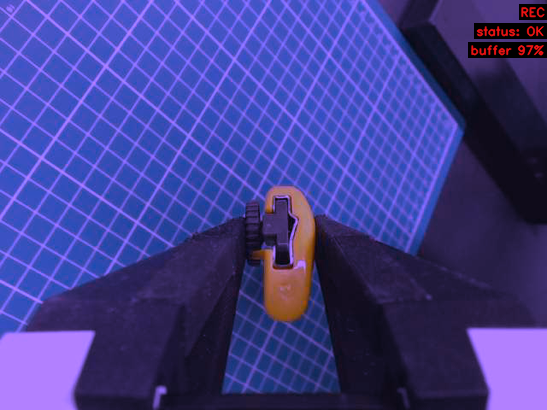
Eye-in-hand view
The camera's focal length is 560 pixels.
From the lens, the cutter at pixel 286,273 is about 14 centimeters away.
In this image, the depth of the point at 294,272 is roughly 14 centimeters.
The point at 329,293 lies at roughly 14 centimeters from the camera.
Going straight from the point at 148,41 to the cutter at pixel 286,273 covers 16 centimeters.
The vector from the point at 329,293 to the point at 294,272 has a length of 1 centimeter.
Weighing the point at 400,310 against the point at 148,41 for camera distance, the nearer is the point at 400,310.
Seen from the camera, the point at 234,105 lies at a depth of 28 centimeters.
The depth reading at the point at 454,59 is 37 centimeters.
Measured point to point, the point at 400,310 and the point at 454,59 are 33 centimeters apart.
